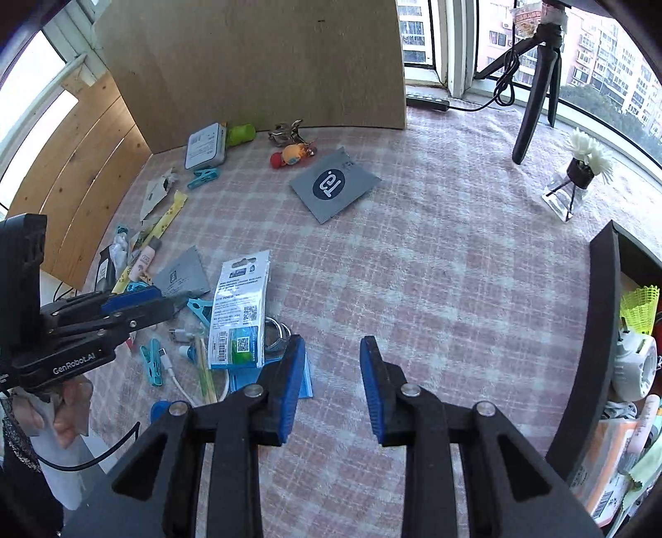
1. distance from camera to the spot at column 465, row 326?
about 0.178 meters
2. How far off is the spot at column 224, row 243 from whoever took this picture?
about 0.265 meters
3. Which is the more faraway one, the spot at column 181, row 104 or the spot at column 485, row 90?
the spot at column 181, row 104
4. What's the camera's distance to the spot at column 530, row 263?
about 0.179 meters
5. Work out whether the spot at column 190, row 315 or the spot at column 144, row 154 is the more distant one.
the spot at column 144, row 154
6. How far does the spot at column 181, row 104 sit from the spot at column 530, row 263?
about 0.538 meters
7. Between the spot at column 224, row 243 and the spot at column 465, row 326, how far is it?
about 0.252 meters
